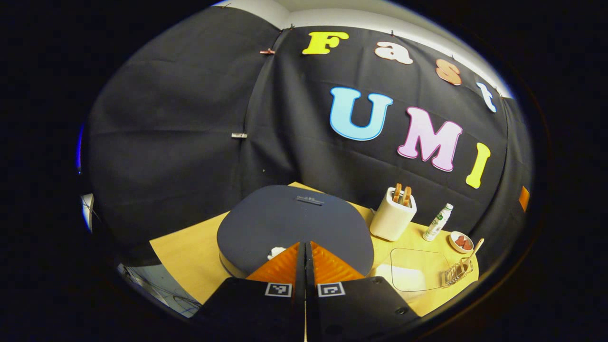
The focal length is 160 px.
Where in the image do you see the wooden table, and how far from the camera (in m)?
(190, 256), 0.231 m

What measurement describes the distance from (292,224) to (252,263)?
90 millimetres

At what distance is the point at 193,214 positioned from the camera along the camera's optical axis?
0.674 meters

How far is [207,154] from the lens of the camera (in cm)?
68.7

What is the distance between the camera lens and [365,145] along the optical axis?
70.7 centimetres

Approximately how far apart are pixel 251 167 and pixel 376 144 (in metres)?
0.739

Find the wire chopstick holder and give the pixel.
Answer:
(453, 273)

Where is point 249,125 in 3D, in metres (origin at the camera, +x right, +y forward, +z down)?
(-0.342, 0.861, -0.341)

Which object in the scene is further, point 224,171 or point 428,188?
point 224,171

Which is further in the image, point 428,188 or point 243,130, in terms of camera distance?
point 243,130

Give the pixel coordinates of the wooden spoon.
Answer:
(475, 250)

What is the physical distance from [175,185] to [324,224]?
2.437 feet

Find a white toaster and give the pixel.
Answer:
(393, 215)

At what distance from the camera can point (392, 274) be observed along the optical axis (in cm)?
28.8

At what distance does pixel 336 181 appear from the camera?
0.793m

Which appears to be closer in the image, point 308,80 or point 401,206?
point 401,206

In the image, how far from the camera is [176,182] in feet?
1.804

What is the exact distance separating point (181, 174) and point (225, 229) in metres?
0.644

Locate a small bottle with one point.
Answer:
[437, 222]

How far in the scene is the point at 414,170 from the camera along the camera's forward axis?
0.622 metres

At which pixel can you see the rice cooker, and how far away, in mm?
(294,223), 214 mm

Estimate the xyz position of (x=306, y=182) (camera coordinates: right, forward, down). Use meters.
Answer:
(0.009, 0.815, 0.057)

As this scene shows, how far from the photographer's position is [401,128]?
0.615 meters
